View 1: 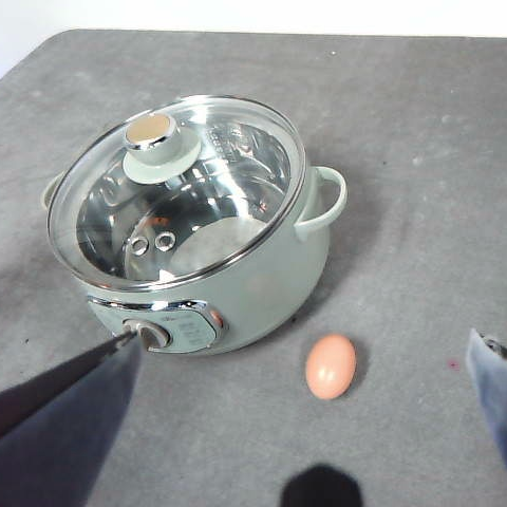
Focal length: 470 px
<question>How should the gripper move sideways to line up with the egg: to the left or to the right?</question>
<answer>right</answer>
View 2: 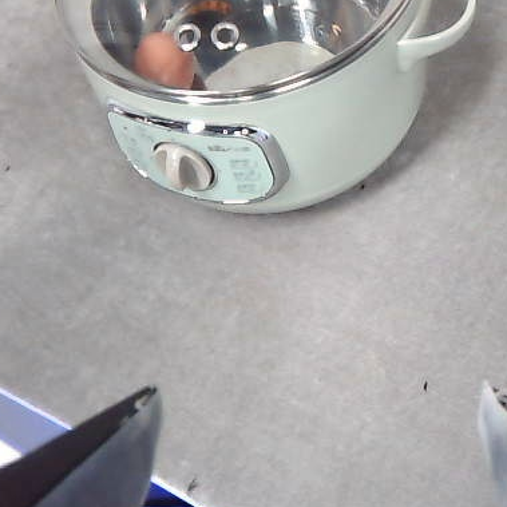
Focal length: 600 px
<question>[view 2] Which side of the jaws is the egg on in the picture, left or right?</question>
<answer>left</answer>
